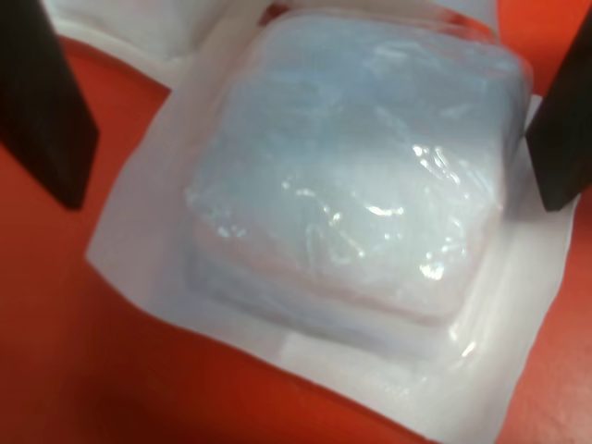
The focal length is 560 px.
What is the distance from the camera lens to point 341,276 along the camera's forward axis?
8.3 centimetres

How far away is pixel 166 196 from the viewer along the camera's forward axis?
116 mm

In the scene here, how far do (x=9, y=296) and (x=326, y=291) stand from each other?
2.68 inches

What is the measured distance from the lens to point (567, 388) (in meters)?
0.092

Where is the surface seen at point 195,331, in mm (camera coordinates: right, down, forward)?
(-19, 21, 104)

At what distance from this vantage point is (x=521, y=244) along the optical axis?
99mm

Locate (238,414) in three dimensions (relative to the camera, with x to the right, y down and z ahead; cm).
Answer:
(-1.0, 3.4, 9.7)

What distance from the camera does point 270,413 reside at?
0.096 metres

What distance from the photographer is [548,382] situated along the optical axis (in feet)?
0.305

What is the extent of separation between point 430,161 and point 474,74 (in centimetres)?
1.8

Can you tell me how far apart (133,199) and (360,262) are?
0.187 ft

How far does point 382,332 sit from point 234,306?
28 mm

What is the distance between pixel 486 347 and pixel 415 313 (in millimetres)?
19

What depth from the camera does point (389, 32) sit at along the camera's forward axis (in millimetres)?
97

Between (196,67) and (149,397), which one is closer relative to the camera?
(149,397)

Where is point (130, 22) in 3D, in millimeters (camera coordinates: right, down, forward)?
(-38, -44, 130)

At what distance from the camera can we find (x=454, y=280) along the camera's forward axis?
0.080 meters

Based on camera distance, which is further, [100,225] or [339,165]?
[100,225]

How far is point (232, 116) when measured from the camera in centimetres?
9.5

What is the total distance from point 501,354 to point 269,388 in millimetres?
39

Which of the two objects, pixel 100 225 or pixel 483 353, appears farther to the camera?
pixel 100 225
